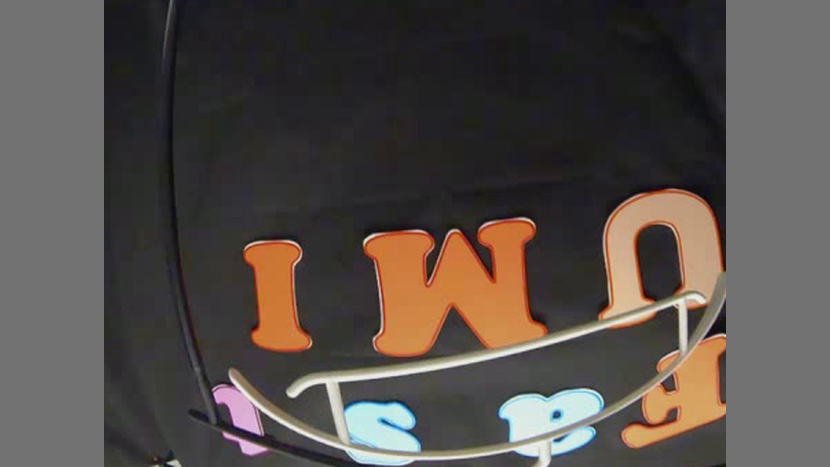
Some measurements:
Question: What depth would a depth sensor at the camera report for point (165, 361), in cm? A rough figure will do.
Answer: 116 cm

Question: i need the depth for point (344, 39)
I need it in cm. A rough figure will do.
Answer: 89 cm

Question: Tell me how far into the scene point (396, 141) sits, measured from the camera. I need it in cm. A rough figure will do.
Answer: 91 cm

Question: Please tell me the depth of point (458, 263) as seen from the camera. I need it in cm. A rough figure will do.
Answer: 95 cm

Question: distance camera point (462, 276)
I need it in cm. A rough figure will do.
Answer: 96 cm

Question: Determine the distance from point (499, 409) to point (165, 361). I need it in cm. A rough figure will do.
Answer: 96 cm

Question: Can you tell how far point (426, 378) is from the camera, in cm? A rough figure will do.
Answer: 103 cm

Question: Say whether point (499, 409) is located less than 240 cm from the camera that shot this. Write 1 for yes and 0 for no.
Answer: 1

